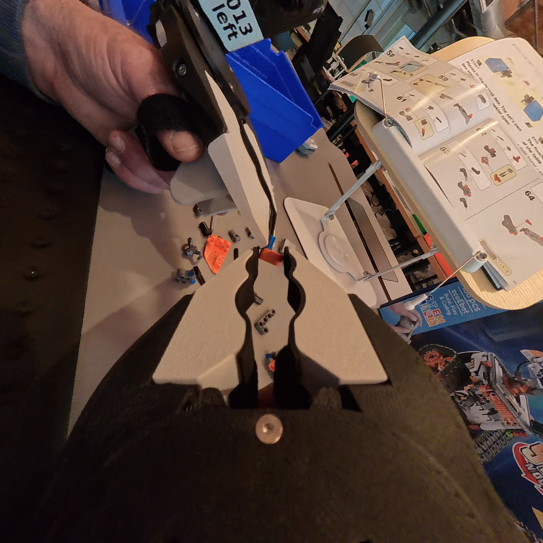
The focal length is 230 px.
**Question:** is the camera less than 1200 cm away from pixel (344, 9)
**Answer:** yes

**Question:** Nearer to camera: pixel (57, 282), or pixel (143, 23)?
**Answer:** pixel (57, 282)

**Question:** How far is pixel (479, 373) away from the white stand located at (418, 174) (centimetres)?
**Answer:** about 27.7 cm

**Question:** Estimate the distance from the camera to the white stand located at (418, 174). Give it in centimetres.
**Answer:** about 26.7 cm

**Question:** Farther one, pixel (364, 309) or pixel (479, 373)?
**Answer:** pixel (479, 373)

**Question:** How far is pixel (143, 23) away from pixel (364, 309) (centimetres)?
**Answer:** about 39.7 cm

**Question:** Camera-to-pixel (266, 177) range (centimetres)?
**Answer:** about 16.2 cm

